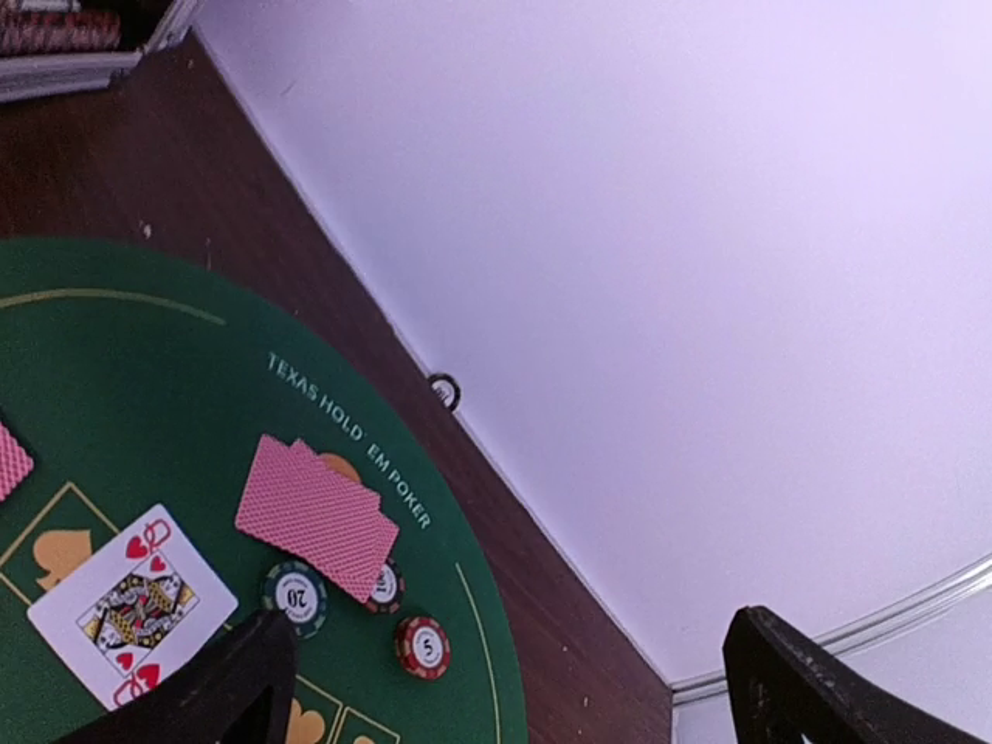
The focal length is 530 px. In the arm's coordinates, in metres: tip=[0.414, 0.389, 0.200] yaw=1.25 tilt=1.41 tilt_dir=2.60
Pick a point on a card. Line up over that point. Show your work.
Card: pixel (146, 603)
Where the gripper would land: (174, 701)
Error right in the picture ≈ -0.027 m
Error up in the picture ≈ 0.036 m
Picture right, in the arm's axes = (cos(yaw), sin(yaw)) = (cos(1.25), sin(1.25)) = (0.315, 0.949)
Picture up, in the arm's axes = (-sin(yaw), cos(yaw)) = (-0.949, 0.315)
Move = error right × picture right + error up × picture up = -0.027 × (0.315, 0.949) + 0.036 × (-0.949, 0.315) = (-0.043, -0.014) m
New position = tip + move = (0.414, 0.389) + (-0.043, -0.014) = (0.371, 0.375) m
Distance to move = √((-0.043)² + (-0.014)²) = 0.045 m
Lined up to begin with (within 0.02 m)? 0.045 ≥ 0.02, so no
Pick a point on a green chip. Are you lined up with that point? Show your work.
Green chip: pixel (295, 589)
Where the gripper would land: (174, 701)
Error right in the picture ≈ 0.042 m
Error up in the picture ≈ 0.079 m
Picture right, in the arm's axes = (cos(yaw), sin(yaw)) = (cos(1.25), sin(1.25)) = (0.315, 0.949)
Picture up, in the arm's axes = (-sin(yaw), cos(yaw)) = (-0.949, 0.315)
Move = error right × picture right + error up × picture up = 0.042 × (0.315, 0.949) + 0.079 × (-0.949, 0.315) = (-0.062, 0.065) m
New position = tip + move = (0.414, 0.389) + (-0.062, 0.065) = (0.352, 0.454) m
Distance to move = √((-0.062)² + 0.065²) = 0.090 m
Lined up (within 0.02 m)? 0.090 ≥ 0.02, so no
